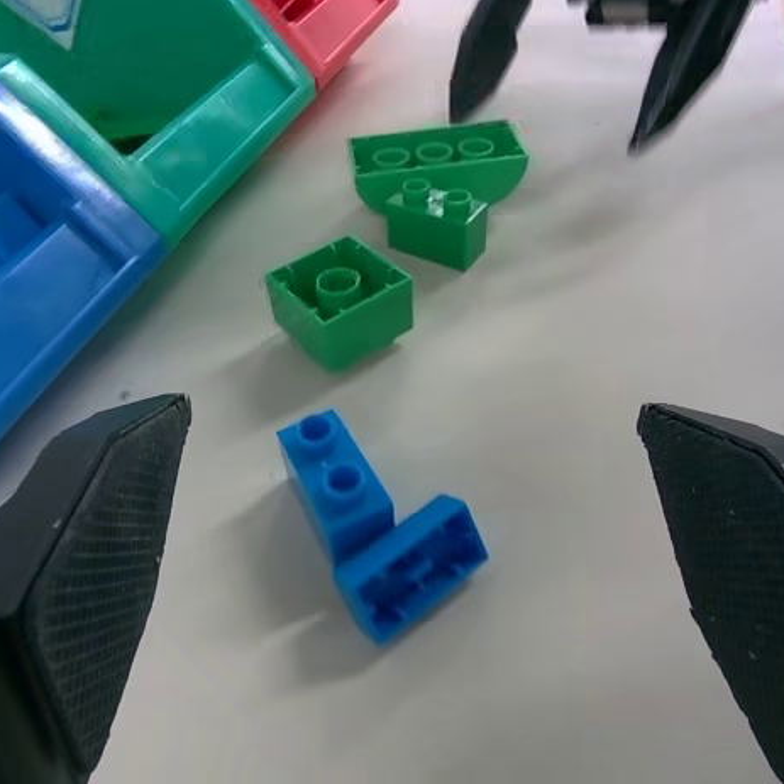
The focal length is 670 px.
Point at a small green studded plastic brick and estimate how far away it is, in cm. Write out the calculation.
Position in the image: (344, 302)
Endpoints: (287, 330), (404, 272)
Size in the image = sqrt((404 - 287)**2 + (330 - 272)**2) = 131 px
Real size ~ 3.9 cm
Depth = focal length * real size / size in the image = 670 * 3.9 / 131 = 19.9 cm
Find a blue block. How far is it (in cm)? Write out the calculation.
Position in the image: (415, 564)
Endpoints: (351, 612), (475, 526)
Size in the image = sqrt((475 - 351)**2 + (612 - 526)**2) = 151 px
Real size ~ 3.1 cm
Depth = focal length * real size / size in the image = 670 * 3.1 / 151 = 13.8 cm
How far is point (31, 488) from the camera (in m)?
0.070
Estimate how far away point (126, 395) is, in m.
0.196
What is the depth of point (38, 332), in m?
0.171
